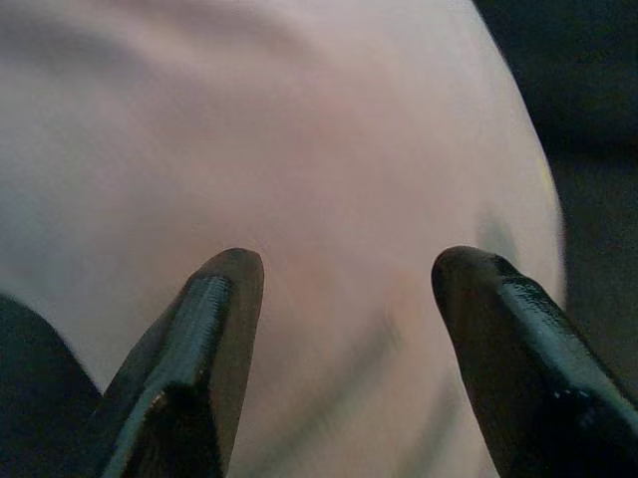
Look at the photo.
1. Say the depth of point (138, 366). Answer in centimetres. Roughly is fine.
It's 6 centimetres away.
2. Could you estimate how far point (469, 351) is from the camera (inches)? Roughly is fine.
I'd say 3 inches.
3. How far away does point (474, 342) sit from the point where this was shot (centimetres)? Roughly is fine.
Somewhere near 8 centimetres.
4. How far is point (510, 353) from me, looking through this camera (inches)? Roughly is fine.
Approximately 3 inches.
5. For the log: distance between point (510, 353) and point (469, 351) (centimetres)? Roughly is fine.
Approximately 2 centimetres.
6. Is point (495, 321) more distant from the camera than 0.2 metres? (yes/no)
No.
